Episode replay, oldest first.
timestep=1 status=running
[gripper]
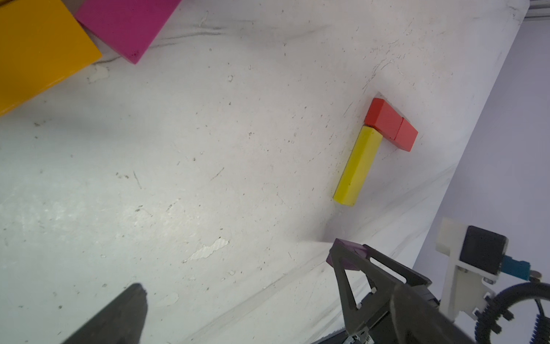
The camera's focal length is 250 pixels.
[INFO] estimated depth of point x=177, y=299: 8.1 inches
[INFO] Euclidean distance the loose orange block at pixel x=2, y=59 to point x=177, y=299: 7.1 inches
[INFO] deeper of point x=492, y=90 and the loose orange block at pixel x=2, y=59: Point x=492, y=90
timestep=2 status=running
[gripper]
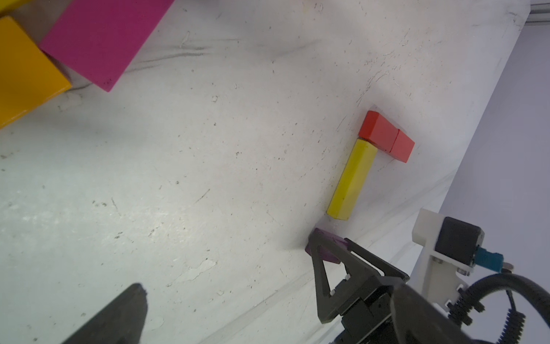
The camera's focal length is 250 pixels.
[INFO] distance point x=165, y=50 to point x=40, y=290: 5.7 inches
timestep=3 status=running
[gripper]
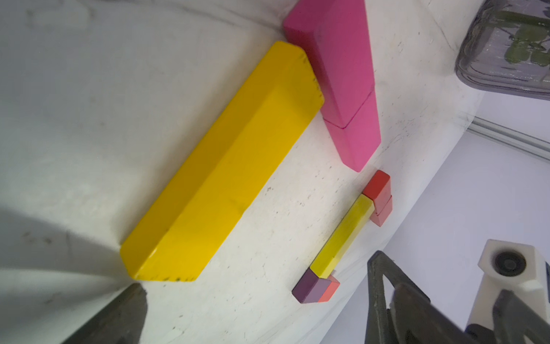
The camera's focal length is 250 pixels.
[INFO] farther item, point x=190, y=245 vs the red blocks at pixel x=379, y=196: The red blocks at pixel x=379, y=196
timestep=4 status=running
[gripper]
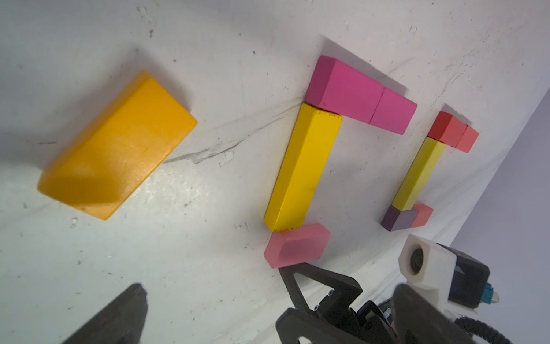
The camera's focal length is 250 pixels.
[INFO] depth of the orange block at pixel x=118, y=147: 4.0 inches
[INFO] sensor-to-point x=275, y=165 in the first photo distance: 8.7 inches
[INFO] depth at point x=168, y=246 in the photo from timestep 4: 6.1 inches
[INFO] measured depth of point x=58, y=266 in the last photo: 4.9 inches
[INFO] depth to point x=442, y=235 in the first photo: 9.7 inches
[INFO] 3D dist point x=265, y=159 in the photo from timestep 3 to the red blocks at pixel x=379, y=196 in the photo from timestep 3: 7.8 inches
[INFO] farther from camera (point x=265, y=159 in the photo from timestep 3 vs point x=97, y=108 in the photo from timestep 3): Point x=265, y=159 in the photo from timestep 3
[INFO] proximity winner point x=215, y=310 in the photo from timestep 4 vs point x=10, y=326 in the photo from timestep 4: Point x=10, y=326 in the photo from timestep 4
